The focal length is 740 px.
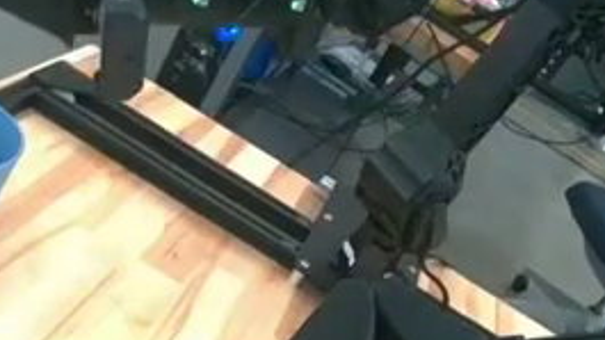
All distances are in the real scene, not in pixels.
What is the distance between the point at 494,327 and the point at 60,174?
0.489 metres

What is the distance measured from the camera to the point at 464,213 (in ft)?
9.870

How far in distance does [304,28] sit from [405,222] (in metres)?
0.279

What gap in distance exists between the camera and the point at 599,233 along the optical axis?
2281mm

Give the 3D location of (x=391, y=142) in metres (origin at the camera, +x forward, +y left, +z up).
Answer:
(0.683, -0.082, 0.025)

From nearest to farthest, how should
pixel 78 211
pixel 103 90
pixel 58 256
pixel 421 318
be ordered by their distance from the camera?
pixel 421 318 → pixel 103 90 → pixel 58 256 → pixel 78 211

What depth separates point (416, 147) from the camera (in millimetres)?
673

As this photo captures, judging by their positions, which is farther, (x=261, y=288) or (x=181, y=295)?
(x=261, y=288)

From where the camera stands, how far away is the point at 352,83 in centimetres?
318.0

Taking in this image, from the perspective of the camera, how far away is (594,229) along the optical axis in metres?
2.303

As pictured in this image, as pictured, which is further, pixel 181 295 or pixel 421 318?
pixel 181 295

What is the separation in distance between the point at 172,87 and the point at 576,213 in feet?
4.735

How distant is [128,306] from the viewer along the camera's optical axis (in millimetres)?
576

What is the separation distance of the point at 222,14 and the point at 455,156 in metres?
0.321

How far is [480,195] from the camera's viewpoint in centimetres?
324.0

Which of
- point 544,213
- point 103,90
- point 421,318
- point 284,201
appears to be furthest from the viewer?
point 544,213

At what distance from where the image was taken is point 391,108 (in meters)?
3.169

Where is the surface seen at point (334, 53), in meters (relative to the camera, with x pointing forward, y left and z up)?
(3.334, -0.145, 0.521)

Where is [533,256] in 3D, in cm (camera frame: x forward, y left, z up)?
(298.7, -93.9, -35.4)

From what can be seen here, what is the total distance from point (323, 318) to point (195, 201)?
2.116ft

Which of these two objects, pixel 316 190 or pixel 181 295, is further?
pixel 316 190

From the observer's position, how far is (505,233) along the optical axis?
9.922 ft

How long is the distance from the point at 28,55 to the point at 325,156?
3.470 ft
